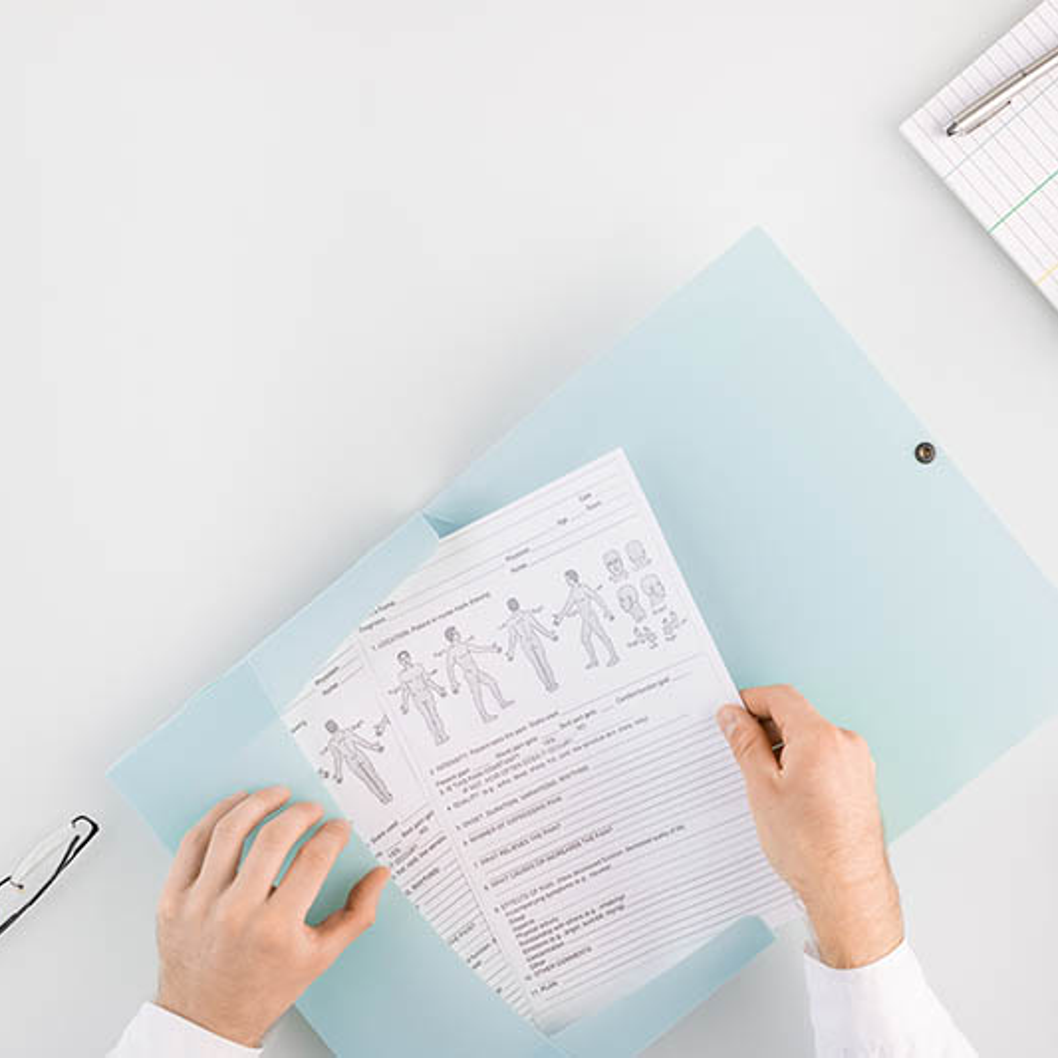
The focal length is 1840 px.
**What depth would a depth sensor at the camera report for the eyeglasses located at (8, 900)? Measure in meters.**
1.079 m

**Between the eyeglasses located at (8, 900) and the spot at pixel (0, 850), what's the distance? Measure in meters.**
0.029 m

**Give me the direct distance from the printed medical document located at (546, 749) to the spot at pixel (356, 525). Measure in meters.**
0.177 m

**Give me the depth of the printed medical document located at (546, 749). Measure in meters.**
1.066 m

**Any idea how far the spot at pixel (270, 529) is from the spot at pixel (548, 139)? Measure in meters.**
0.287 m

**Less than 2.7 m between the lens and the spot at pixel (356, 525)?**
Yep

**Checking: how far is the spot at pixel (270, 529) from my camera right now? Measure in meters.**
1.092 m

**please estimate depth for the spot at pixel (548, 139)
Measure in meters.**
1.109 m

